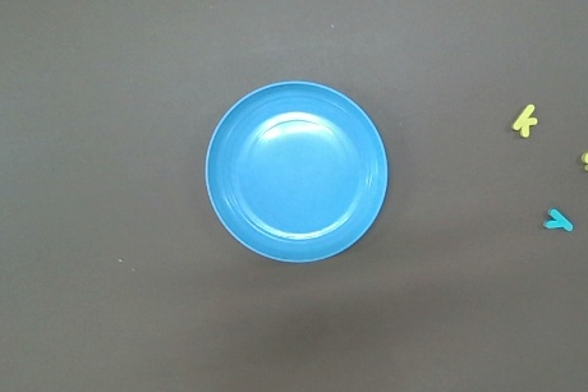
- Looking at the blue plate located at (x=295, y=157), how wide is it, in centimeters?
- Close to 19.7 cm.
